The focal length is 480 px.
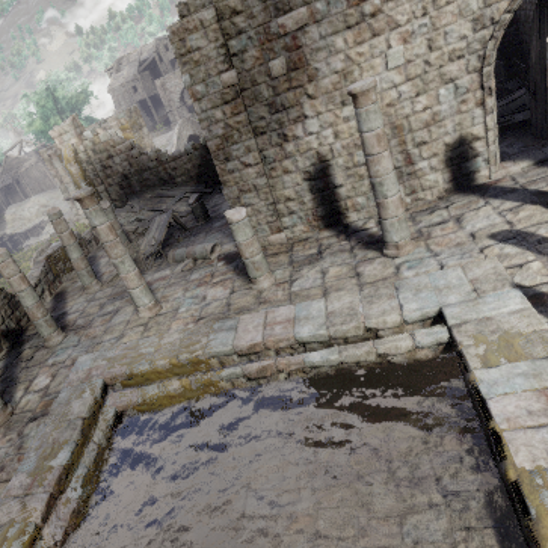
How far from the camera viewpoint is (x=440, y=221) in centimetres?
1336

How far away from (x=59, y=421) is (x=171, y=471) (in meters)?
3.35

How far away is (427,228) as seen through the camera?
43.3ft

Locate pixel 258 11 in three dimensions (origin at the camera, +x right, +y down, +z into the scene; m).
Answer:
(-0.51, -6.39, 12.86)

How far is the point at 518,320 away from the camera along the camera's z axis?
332 inches

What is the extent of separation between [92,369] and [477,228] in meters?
9.77

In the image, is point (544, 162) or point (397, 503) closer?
point (397, 503)

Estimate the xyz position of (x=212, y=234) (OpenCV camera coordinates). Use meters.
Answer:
(-2.44, -1.42, 18.36)

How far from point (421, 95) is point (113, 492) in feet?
39.5

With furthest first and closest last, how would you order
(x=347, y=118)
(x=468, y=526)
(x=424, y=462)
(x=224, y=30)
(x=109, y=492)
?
(x=347, y=118), (x=224, y=30), (x=109, y=492), (x=424, y=462), (x=468, y=526)

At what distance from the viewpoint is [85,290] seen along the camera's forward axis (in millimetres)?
17561

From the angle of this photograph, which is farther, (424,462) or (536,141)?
(536,141)

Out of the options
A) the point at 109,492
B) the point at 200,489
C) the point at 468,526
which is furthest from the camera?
the point at 109,492

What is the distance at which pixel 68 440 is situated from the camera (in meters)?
9.27

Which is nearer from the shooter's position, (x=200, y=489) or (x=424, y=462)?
(x=424, y=462)

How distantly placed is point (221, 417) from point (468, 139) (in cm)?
991

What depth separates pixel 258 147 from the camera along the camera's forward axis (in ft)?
47.1

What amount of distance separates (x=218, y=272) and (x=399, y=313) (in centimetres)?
678

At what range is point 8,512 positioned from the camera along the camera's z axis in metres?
7.80

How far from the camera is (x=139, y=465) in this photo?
8.78m

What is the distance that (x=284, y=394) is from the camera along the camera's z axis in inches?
368

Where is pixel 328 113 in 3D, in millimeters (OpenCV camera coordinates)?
(1299, -4175, 13909)

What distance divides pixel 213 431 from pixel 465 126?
10276 mm
